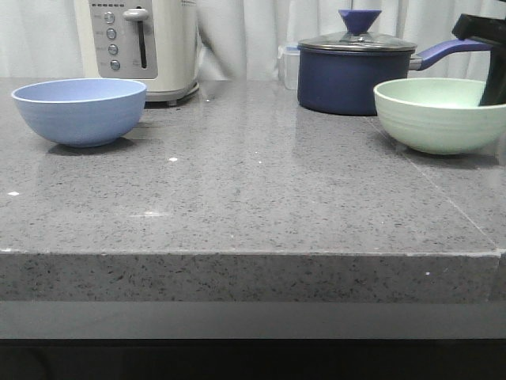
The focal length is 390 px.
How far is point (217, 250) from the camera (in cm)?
24.5
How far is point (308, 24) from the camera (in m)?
0.787
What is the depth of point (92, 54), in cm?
55.2
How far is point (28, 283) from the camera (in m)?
0.252
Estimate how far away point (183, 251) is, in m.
0.243
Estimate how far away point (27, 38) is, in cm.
79.8
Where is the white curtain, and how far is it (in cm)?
(237, 39), 83.7 cm
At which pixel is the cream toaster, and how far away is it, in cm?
(151, 44), 54.3 cm
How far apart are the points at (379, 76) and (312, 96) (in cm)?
9.3
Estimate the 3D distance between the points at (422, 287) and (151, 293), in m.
0.177
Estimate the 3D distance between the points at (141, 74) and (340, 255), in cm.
43.1
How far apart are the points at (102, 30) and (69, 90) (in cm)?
11.7
